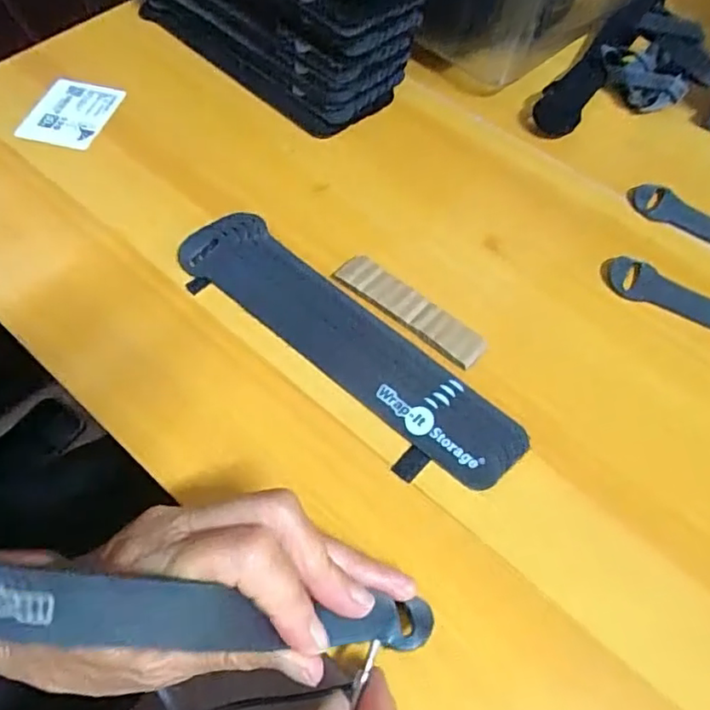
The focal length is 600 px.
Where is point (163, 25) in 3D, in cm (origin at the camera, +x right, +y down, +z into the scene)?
(-14.3, -24.6, 44.5)

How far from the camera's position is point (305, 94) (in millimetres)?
387

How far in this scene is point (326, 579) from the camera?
0.208m

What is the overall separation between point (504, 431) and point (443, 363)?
4.6 cm

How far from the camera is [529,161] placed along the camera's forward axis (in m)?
0.385

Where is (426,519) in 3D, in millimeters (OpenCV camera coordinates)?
(31, 71, 258)

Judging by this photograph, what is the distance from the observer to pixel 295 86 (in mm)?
391

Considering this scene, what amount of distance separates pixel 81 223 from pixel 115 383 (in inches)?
4.54

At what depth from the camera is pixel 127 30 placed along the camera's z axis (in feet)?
1.484

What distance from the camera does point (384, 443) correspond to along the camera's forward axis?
275 millimetres

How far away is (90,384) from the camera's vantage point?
0.929ft

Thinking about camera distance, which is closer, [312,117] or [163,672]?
[163,672]

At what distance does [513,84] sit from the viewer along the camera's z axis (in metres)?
0.420

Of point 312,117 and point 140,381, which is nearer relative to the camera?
point 140,381

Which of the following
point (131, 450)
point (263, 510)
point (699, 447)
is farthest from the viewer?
point (699, 447)

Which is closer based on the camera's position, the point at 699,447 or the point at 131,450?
the point at 131,450

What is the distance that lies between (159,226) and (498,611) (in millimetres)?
265

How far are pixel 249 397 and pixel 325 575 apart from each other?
0.340ft

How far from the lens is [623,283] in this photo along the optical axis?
330 millimetres

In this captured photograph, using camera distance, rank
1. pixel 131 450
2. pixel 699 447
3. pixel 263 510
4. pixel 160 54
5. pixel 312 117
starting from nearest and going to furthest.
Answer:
pixel 263 510, pixel 131 450, pixel 699 447, pixel 312 117, pixel 160 54

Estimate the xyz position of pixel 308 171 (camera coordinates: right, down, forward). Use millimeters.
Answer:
(-29, -113, 366)

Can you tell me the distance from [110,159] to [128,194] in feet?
0.121

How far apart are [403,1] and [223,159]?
142mm
